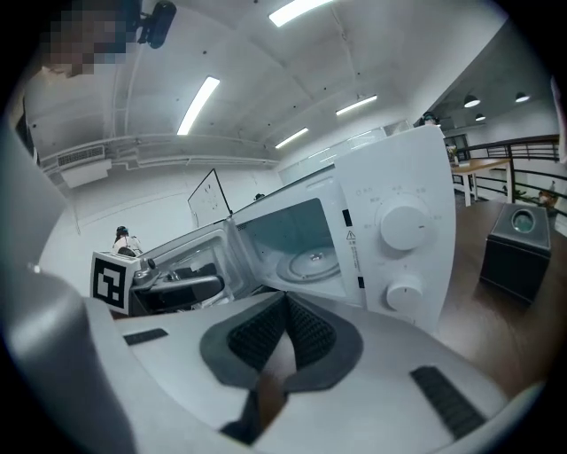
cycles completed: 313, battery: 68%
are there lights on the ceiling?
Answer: yes, several long ones
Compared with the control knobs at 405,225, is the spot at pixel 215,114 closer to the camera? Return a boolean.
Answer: false
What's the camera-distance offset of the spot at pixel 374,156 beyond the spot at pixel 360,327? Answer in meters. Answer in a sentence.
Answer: The difference in camera distance, the spot at pixel 374,156 minus the spot at pixel 360,327, is 0.04 meters.
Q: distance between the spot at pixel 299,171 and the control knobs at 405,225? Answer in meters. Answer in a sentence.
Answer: The estimated distance from the control knobs at 405,225 to the spot at pixel 299,171 is 5.58 meters.
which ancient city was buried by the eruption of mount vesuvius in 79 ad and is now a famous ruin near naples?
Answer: that was pompeii.
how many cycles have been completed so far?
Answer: 313 cycles have been completed.
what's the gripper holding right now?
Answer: it doesn't look like it's holding anything.
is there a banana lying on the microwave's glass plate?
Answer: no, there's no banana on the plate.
